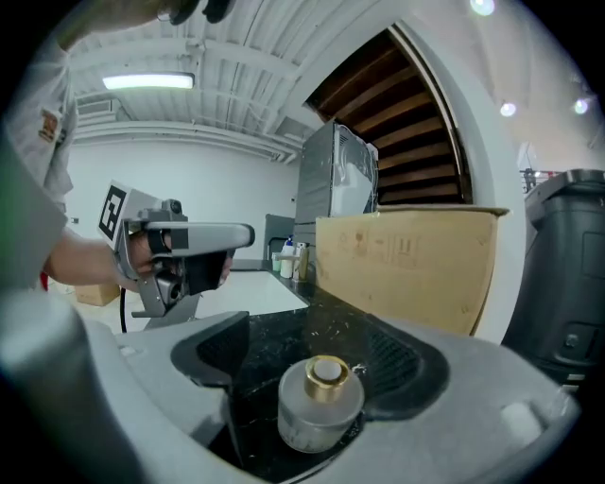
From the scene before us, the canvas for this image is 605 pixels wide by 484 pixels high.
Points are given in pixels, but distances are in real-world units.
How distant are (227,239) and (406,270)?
12.65 inches

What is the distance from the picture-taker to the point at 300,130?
2237mm

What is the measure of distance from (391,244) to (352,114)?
6.520 feet

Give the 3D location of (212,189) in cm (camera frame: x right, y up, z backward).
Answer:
(-167.6, 90.4, -225.1)

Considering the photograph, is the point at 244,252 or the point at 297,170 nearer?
the point at 244,252

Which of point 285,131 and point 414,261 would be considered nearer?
point 414,261

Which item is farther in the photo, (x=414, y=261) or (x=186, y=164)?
(x=186, y=164)

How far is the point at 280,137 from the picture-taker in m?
2.16

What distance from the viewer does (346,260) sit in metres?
0.42

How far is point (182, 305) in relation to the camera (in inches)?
10.73

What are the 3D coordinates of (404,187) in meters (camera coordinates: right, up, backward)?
(1.645, 0.856, -2.008)

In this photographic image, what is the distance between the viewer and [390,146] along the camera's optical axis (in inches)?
59.61

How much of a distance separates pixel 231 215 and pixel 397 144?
9.358ft

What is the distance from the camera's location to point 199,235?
11.0cm

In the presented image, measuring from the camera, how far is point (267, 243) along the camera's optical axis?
2579 millimetres

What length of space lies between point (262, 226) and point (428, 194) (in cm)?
295.9

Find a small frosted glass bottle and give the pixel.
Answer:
(319, 408)

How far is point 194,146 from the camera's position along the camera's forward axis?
196.7 cm
